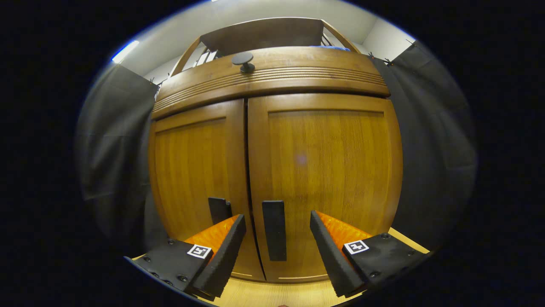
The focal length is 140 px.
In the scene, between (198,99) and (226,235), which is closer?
(226,235)

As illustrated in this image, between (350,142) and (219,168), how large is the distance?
200mm

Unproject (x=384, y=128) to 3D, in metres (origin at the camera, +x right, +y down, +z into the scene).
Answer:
(0.187, -0.055, 0.168)

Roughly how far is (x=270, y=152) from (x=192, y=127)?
5.71 inches

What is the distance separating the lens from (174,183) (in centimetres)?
20.3

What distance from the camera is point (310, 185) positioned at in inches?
7.15

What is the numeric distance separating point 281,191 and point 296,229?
0.251 ft

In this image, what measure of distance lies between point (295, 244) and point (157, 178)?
0.998 feet

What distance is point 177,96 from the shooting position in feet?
0.68

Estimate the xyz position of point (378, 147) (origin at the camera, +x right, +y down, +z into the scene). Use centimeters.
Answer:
(16.7, -1.7, 16.9)

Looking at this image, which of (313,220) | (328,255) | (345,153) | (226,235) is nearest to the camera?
(328,255)

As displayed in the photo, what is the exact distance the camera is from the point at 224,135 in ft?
0.64

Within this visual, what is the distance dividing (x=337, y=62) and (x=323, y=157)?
0.23 meters

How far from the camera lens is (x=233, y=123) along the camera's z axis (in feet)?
0.63

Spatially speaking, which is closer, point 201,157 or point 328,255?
point 328,255

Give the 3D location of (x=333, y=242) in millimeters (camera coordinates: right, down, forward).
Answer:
(45, 73, 76)

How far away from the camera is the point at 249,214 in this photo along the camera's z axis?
0.18 m

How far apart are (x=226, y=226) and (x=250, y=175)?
8.9cm

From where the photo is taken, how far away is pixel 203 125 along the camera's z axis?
0.20 meters

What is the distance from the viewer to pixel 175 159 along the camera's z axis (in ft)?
0.67

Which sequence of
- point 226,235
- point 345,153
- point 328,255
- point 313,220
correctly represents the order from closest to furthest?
point 328,255 → point 226,235 → point 313,220 → point 345,153

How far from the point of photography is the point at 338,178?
6.99 inches
